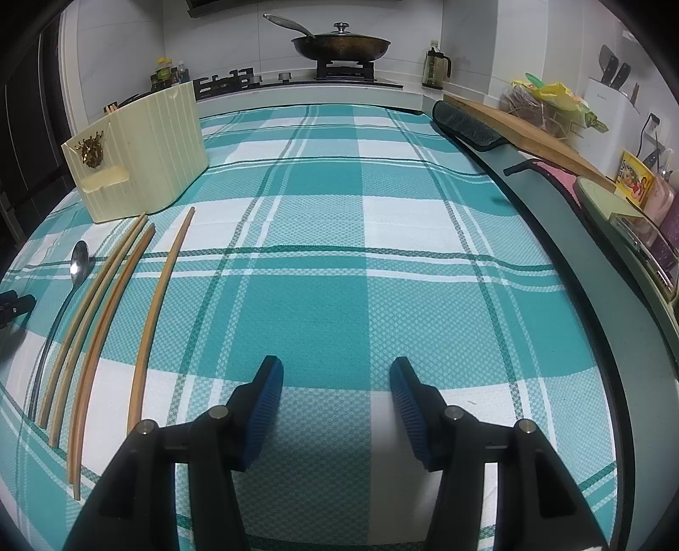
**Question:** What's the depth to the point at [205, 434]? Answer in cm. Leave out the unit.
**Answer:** 6.1

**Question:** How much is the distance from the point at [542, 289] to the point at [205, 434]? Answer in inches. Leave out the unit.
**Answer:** 8.8

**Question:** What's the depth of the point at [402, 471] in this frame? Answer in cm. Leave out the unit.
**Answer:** 9.1

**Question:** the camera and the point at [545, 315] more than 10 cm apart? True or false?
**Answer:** true

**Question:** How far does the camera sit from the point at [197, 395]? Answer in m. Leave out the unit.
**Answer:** 0.111

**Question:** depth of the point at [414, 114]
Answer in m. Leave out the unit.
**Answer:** 0.515

